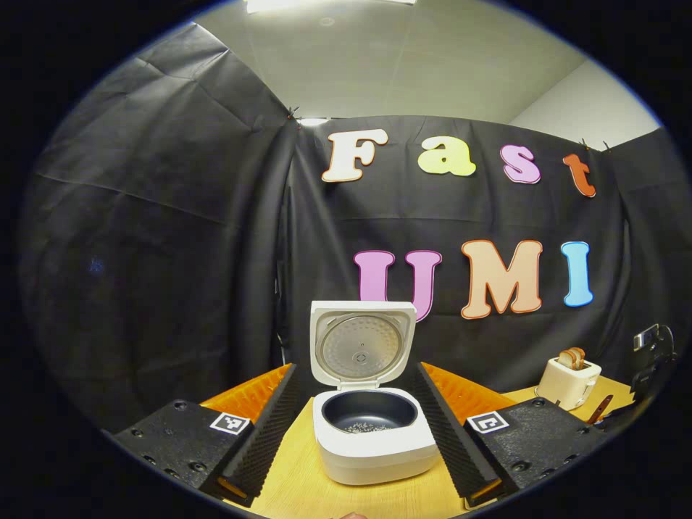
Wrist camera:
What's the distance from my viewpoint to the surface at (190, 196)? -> 43.5 cm
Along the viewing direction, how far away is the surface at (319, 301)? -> 47.6 cm
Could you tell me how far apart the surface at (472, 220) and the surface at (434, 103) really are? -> 101.9 cm
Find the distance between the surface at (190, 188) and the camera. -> 42.8 cm
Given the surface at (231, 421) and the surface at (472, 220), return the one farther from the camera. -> the surface at (472, 220)
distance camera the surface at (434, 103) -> 107.9 cm
